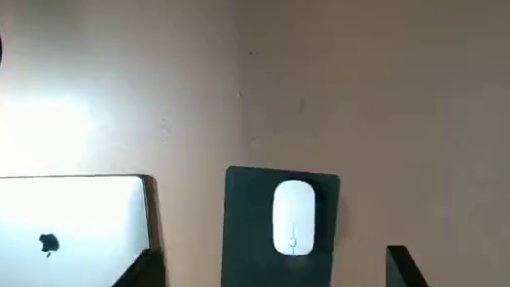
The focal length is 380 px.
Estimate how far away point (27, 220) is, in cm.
55.9
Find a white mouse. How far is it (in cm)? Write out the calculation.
Location: (294, 195)
Opposite edges: (293, 180), (293, 255)
Span in pixels = 255 - 180 = 75 px
Actual span ≈ 11.0 cm
Distance from the camera = focal length × actual span / span in pixels = 380 × 11.0 / 75 = 55.7 cm
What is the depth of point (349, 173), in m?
0.531
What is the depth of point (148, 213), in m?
0.553
